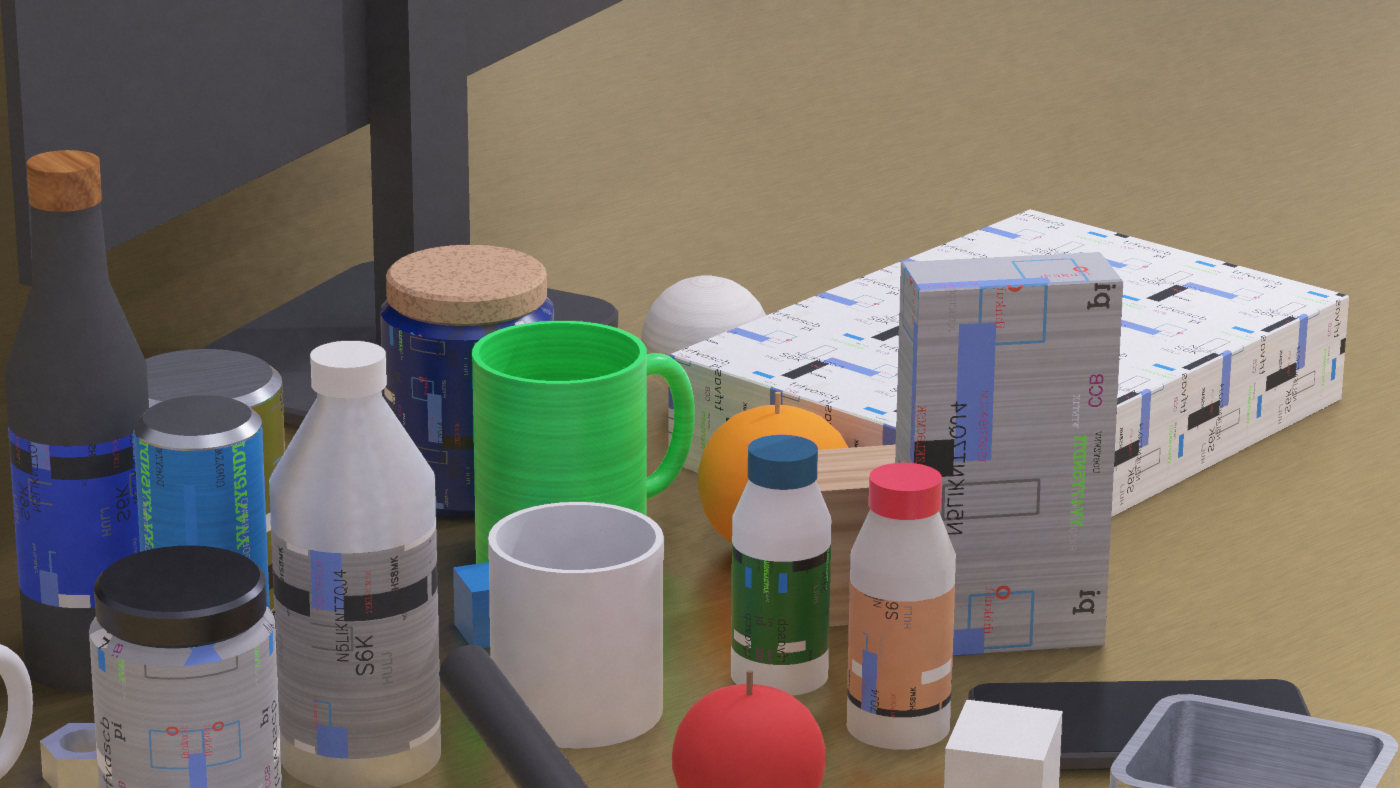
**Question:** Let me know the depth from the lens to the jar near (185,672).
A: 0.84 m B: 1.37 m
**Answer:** B

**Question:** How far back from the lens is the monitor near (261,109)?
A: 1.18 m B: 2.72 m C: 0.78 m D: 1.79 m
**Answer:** D

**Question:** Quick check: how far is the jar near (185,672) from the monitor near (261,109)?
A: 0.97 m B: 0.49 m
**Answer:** B

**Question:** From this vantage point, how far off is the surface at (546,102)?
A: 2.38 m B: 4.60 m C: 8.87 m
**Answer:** A

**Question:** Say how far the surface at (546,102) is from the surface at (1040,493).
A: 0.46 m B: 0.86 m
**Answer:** B

